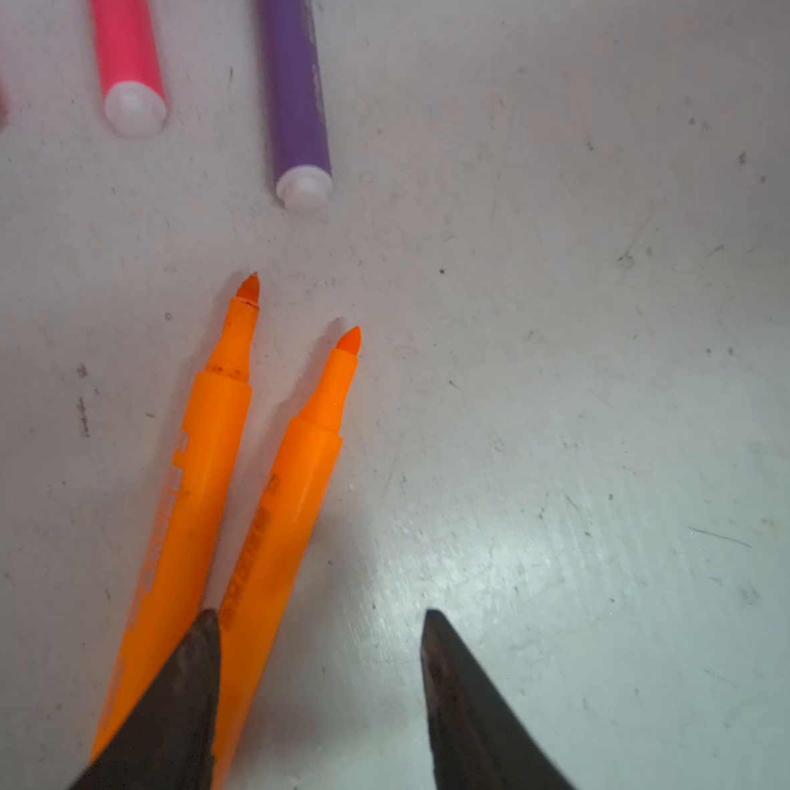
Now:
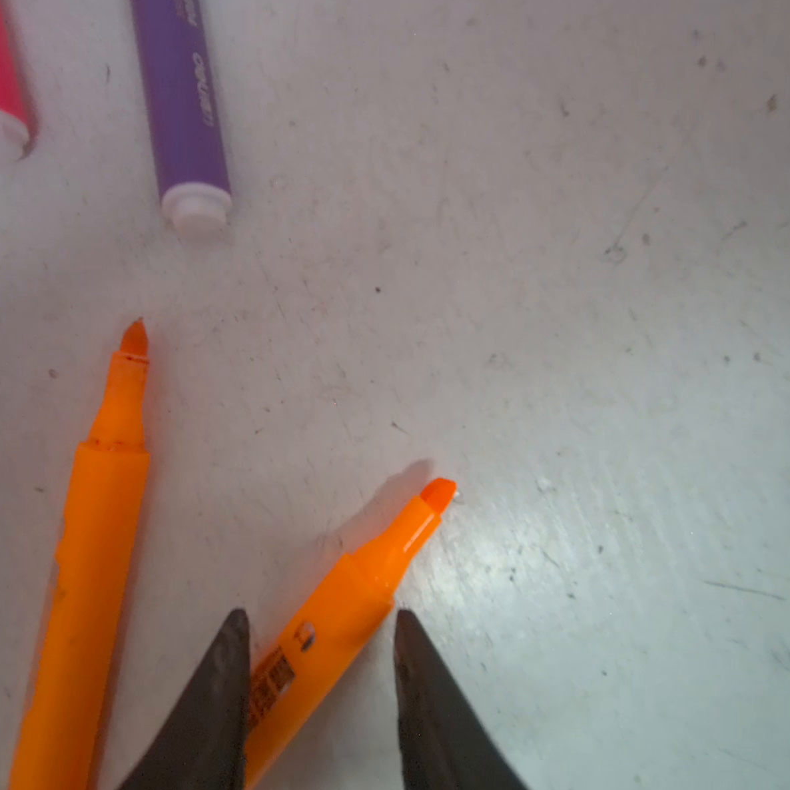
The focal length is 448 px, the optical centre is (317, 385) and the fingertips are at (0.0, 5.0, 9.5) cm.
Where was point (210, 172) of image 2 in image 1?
[320, 160]
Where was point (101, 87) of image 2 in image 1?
[224, 84]
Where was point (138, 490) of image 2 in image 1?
[245, 415]
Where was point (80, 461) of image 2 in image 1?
[202, 384]
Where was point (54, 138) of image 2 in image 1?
[183, 121]
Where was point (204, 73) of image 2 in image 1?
[318, 82]
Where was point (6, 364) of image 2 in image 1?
[128, 304]
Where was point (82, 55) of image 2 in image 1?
[210, 56]
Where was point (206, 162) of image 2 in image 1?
[318, 152]
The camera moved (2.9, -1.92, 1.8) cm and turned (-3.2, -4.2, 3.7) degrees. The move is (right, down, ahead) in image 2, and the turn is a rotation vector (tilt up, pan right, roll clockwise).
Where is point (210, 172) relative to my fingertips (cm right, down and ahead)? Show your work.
In image 1: (320, 160)
Lens distortion: small
Without the rotation = (320, 160) rotated by (3.2, 4.2, -3.7) degrees = (338, 126)
Disparity in x = 338 - 210 = 128 px
Pixels from centre = 338 - 317 = 21 px
Depth = (focal length × move right - pixels from centre × move ahead) / disparity = (448 × 2.9 - 21 × 1.8) / 128 = (1299.2 - 37.8) / 128 = 1261.4 / 128 = 9.9 cm
Right of the camera ≈ -2.4 cm
Down from the camera ≈ -4.4 cm
Offset = (right, down, depth) - fingertips = (-2.4, -4.4, 9.9) - (0.0, 5.0, 9.5) = (-2.4, -9.4, 0.4) cm
Between the fingers? no
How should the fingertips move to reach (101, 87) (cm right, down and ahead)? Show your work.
In image 1: (224, 84)
Lens distortion: small
Without the rotation = (224, 84) rotated by (3.2, 4.2, -3.7) degrees = (234, 57)
Disparity in x = 234 - 101 = 133 px
Pixels from centre = 234 - 317 = -83 px
Depth = (focal length × move right - pixels from centre × move ahead) / disparity = (448 × 2.9 - (-83) × 1.8) / 133 = (1299.2 - (-149.4)) / 133 = 1448.6 / 133 = 10.9 cm
Right of the camera ≈ -5.3 cm
Down from the camera ≈ -6.8 cm
Offset = (right, down, depth) - fingertips = (-5.3, -6.8, 10.9) - (0.0, 5.0, 9.5) = (-5.3, -11.8, 1.4) cm
Between the fingers? no
